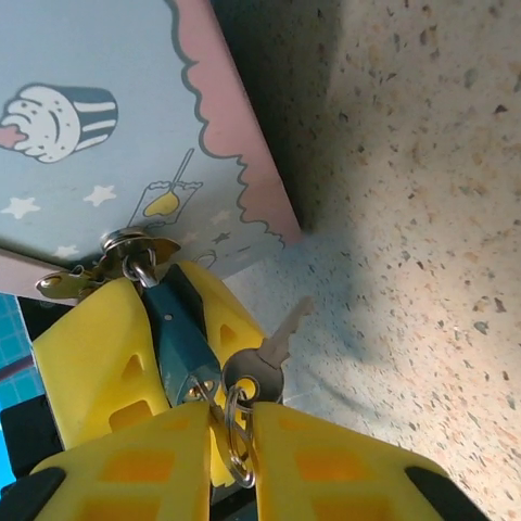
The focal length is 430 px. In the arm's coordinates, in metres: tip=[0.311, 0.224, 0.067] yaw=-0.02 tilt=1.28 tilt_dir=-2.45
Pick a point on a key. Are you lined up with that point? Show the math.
Key: at (258, 368)
Spot straight below the gripper: (464, 324)
Gap right in the image ~ -0.009 m
Gap up in the image ~ -0.003 m
Image right, in the arm's axes = (cos(yaw), sin(yaw)) = (cos(-0.02), sin(-0.02)) = (1.000, -0.020)
Image up, in the arm's axes = (-sin(yaw), cos(yaw)) = (0.020, 1.000)
Move = gap right * image right + gap up * image up = -0.009 * (1.000, -0.020) + (-0.003) * (0.020, 1.000) = (-0.009, -0.003) m
Target = tip + move = (0.311, 0.224) + (-0.009, -0.003) = (0.302, 0.221) m
Length of the move = sqrt((-0.009)**2 + (-0.003)**2) = 0.009 m
Lined up (within 0.02 m)? 0.009 < 0.02, so yes
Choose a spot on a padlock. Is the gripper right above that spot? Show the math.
Padlock: at (178, 347)
Spot straight below the gripper: (464, 324)
Gap right in the image ~ -0.016 m
Gap up in the image ~ 0.011 m (measured parallel to the ground, though from here the point appears below the landing spot)
Image right, in the arm's axes = (cos(yaw), sin(yaw)) = (cos(-0.02), sin(-0.02)) = (1.000, -0.020)
Image up, in the arm's axes = (-sin(yaw), cos(yaw)) = (0.020, 1.000)
Move = gap right * image right + gap up * image up = -0.016 * (1.000, -0.020) + 0.011 * (0.020, 1.000) = (-0.016, 0.011) m
Target = tip + move = (0.311, 0.224) + (-0.016, 0.011) = (0.295, 0.235) m
Length of the move = sqrt((-0.016)**2 + 0.011**2) = 0.019 m
Lined up (within 0.02 m)? 0.019 < 0.02, so yes
